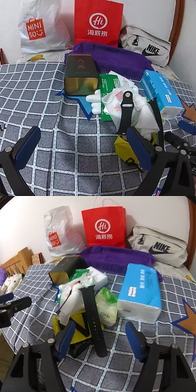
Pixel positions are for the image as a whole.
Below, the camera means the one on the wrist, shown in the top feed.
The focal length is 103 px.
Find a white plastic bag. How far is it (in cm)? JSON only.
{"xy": [40, 23], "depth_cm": 30.9}
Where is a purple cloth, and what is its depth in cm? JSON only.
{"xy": [110, 57], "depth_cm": 43.1}
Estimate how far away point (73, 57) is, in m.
0.281
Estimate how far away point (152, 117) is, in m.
0.151
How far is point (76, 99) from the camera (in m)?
0.257
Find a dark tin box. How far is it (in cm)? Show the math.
Pixel: (80, 75)
Opposite edges: (64, 75), (98, 75)
Apparent span = 98 − 64 = 34 px
Actual span ≈ 7.5 cm
Depth = focal length × actual span / apparent span = 103 × 7.5 / 34 = 22.7 cm
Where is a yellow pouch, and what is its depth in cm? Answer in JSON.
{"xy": [125, 150], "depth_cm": 15.2}
